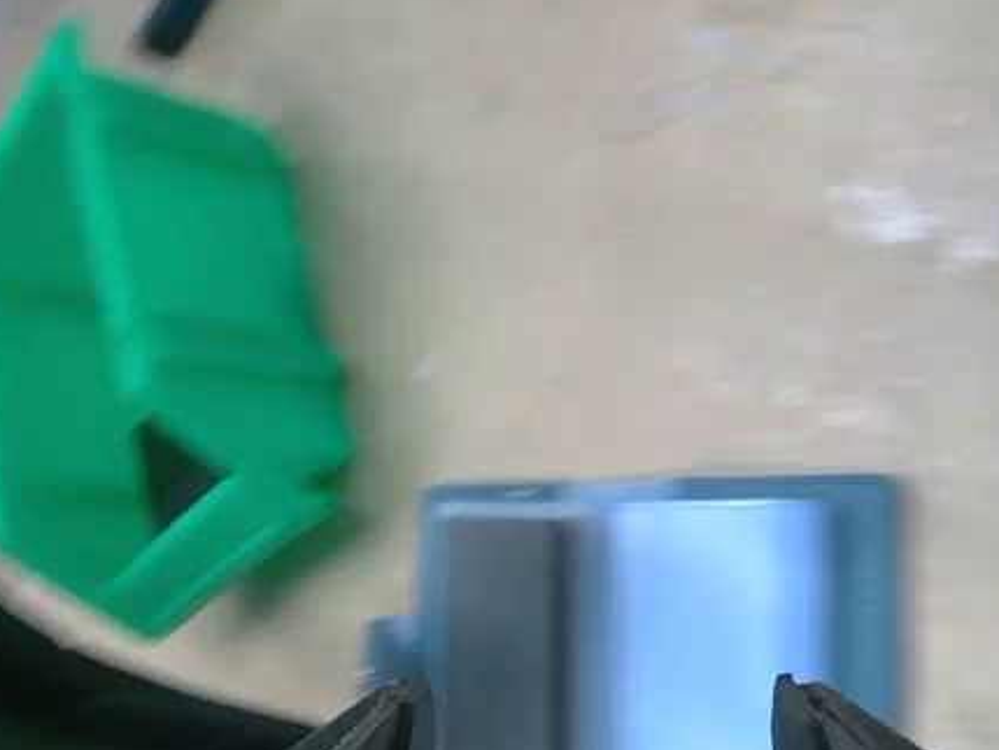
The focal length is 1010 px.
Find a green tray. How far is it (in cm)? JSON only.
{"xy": [157, 373], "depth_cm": 29.4}
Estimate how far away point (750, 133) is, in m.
0.256
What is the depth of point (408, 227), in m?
0.339
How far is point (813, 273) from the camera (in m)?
0.243
